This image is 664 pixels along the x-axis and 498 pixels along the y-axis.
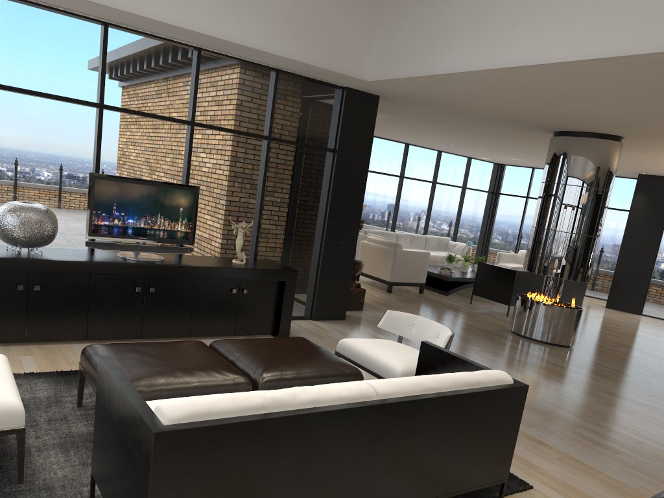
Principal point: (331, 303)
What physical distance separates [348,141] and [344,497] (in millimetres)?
4944

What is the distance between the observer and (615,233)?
1275cm

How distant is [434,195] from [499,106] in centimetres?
686

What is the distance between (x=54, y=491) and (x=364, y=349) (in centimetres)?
241

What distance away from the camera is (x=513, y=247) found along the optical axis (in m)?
14.0

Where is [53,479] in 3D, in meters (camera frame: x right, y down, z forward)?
(-1.39, 0.88, 2.86)

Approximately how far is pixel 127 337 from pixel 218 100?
2.53 metres

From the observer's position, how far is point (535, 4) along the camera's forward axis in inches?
169

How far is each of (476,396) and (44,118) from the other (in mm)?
4368

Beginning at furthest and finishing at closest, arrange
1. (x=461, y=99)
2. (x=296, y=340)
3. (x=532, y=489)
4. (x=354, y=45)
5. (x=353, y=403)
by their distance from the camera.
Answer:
(x=461, y=99) > (x=354, y=45) > (x=296, y=340) > (x=532, y=489) > (x=353, y=403)

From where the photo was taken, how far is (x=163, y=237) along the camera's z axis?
17.4 ft

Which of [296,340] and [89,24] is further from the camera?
[89,24]

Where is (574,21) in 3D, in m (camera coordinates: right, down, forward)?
(1.71, -1.99, 4.03)

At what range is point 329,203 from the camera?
671 centimetres

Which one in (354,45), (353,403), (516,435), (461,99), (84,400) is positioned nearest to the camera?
(353,403)

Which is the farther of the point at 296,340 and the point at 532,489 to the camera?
the point at 296,340

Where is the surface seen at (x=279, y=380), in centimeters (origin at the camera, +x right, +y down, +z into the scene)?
(-32, 47, 355)

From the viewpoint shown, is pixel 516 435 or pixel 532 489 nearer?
pixel 516 435

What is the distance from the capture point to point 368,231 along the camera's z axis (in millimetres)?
11865

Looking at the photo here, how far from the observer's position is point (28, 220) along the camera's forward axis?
4.49 meters

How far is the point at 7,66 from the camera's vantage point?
15.5 feet

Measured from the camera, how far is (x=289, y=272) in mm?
5815

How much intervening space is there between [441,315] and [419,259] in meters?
1.69
